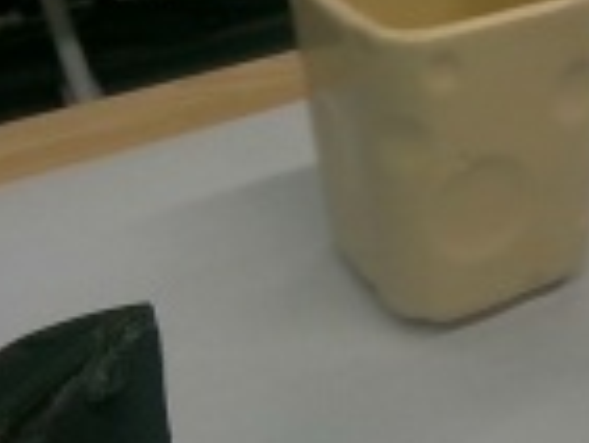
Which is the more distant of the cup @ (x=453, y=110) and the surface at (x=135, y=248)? The surface at (x=135, y=248).
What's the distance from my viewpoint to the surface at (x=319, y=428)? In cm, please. 28.5 cm.
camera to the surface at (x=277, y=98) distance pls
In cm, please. 50.9 cm.
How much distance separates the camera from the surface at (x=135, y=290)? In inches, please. 14.1 in.
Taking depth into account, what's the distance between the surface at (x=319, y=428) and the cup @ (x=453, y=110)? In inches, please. 4.2 in.
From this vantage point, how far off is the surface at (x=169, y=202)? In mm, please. 404 mm.
